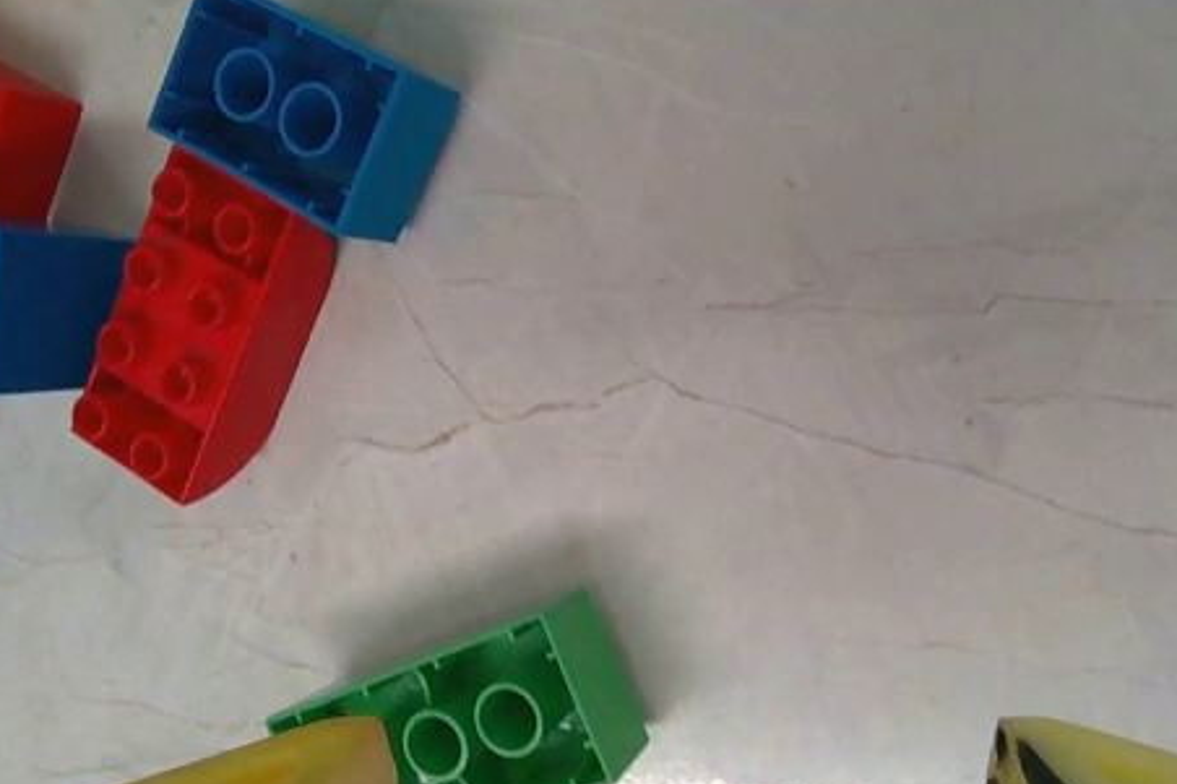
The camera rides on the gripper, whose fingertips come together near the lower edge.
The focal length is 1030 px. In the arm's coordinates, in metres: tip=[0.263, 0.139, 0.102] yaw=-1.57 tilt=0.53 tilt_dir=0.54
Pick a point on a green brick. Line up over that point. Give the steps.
Green brick: pixel (490, 730)
Going straight down, the gripper lands at: (834, 579)
Offset right in the image: about -0.058 m
Offset up in the image: about -0.026 m
Image right, in the arm's axes = (cos(yaw), sin(yaw)) = (cos(-1.57), sin(-1.57)) = (0.001, -1.000)
Image up, in the arm's axes = (-sin(yaw), cos(yaw)) = (1.000, 0.001)
Move = offset right * image right + offset up * image up = -0.058 * (0.001, -1.000) + (-0.026) * (1.000, 0.001) = (-0.026, 0.058) m
New position = tip + move = (0.263, 0.139) + (-0.026, 0.058) = (0.237, 0.197) m
Distance to move = sqrt((-0.026)^2 + 0.058^2) = 0.064 m
Lined up before moving (within 0.02 m)? 0.064 >= 0.02, so no
